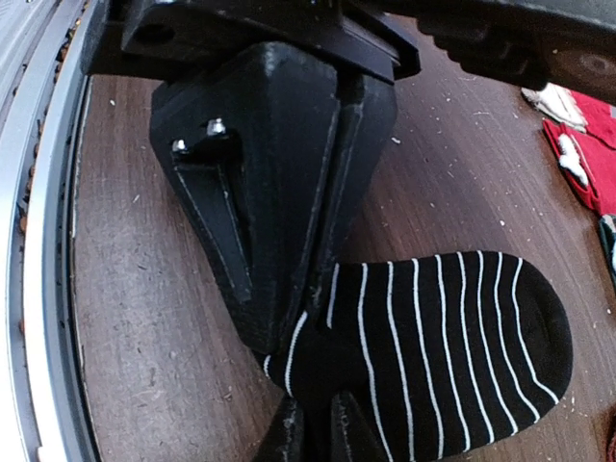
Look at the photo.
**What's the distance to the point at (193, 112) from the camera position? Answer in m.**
Its depth is about 0.075 meters.

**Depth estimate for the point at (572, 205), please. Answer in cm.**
Maybe 18.2 centimeters.

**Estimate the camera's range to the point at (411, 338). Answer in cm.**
Depth: 11.2 centimeters.

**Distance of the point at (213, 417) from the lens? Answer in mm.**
That's 90 millimeters.

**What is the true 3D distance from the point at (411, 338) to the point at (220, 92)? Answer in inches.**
Roughly 4.0 inches.

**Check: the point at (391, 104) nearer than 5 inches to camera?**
yes

